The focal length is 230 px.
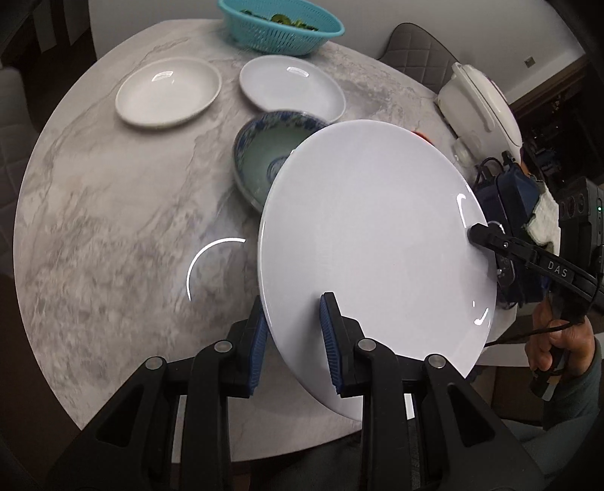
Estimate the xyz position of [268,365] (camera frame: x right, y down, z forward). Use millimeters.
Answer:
(-29, 141, 238)

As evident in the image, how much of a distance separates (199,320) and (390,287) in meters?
0.198

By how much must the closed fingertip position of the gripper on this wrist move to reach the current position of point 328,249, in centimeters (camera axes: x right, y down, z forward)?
(2.0, -3.1, 0.4)

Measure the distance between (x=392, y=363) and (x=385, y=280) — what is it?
0.301 feet

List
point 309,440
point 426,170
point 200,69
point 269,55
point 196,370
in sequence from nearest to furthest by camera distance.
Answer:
point 196,370 < point 426,170 < point 309,440 < point 200,69 < point 269,55

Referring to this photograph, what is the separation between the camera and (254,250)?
0.268 m

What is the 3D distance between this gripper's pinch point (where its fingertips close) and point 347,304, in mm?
32

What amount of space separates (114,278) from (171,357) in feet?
0.364

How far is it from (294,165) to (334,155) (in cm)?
3.1

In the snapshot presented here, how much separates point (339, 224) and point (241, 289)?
6.20 inches

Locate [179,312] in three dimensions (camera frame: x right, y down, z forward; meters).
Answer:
(-0.127, 0.077, 0.225)

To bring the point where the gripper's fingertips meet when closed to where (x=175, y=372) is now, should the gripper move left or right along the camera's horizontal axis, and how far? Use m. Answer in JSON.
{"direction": "left", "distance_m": 0.041}

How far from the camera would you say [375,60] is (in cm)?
48.5

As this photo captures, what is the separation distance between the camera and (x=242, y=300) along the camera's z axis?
25.1cm

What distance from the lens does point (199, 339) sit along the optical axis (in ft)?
0.743

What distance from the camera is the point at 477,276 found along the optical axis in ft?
0.566

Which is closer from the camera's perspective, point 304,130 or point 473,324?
point 473,324

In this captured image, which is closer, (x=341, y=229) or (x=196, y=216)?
(x=341, y=229)

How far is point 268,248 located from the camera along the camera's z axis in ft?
0.375

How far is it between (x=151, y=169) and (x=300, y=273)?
24.6cm

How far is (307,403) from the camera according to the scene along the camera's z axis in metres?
0.245

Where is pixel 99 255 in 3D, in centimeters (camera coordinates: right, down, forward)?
(-23.1, 1.5, 20.2)

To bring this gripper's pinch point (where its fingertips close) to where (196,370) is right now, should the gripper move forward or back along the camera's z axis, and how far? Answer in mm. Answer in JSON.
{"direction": "back", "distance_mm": 69}

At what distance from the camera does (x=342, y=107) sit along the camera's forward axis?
0.365 metres

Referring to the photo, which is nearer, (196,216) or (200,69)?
(196,216)

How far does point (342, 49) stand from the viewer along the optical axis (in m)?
0.445

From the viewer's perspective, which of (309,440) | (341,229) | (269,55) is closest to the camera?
(341,229)
